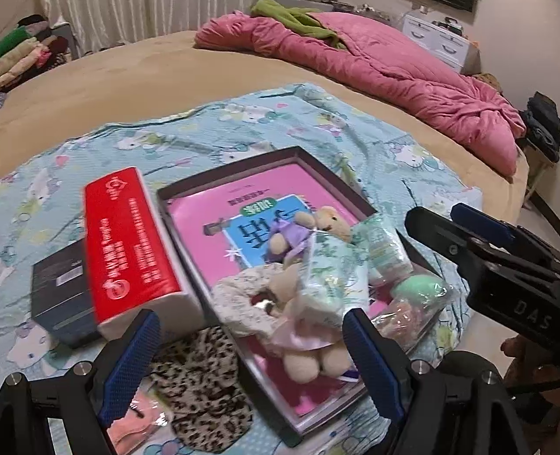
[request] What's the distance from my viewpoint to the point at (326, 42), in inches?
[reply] 33.3 in
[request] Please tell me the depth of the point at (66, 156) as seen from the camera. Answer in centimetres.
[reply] 38.8 cm
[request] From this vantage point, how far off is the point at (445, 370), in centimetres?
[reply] 23.4 cm
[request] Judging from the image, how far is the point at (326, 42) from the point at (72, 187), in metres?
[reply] 0.968 m
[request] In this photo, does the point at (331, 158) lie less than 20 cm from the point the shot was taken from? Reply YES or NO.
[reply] NO
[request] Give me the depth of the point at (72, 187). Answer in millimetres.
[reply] 347 mm
